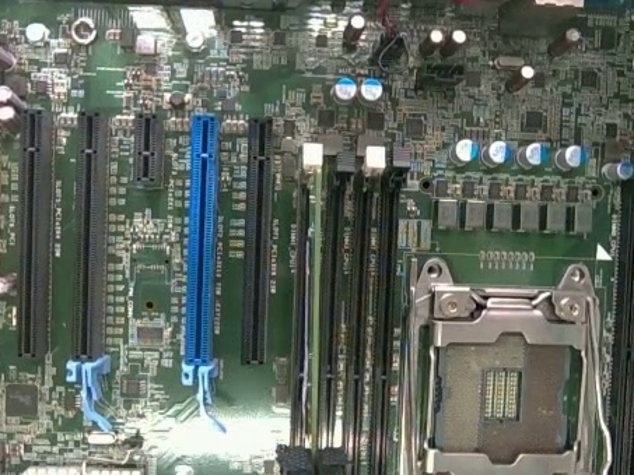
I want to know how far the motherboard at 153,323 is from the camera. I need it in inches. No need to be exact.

~8 inches

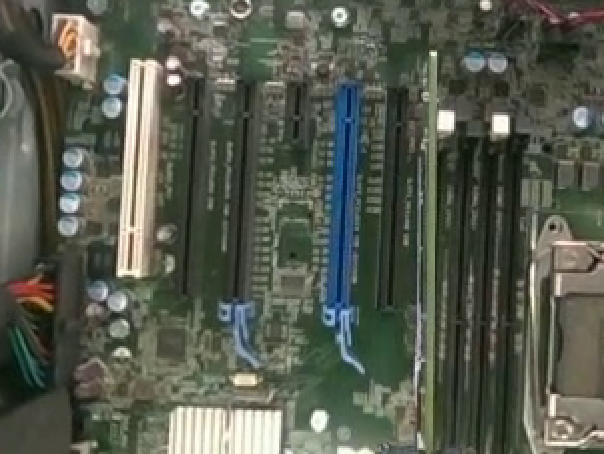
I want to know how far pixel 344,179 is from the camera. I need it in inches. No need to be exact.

~13 inches

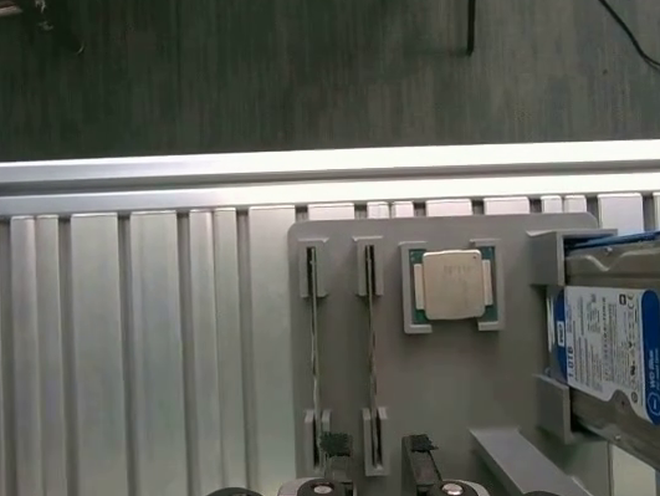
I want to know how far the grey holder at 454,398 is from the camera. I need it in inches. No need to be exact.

~12 inches

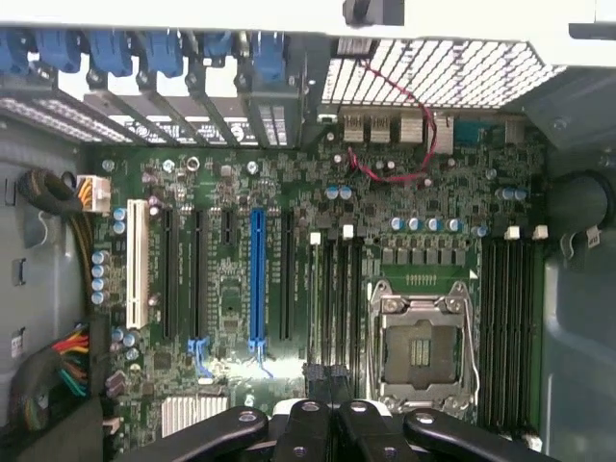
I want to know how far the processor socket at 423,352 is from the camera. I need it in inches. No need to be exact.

~11 inches

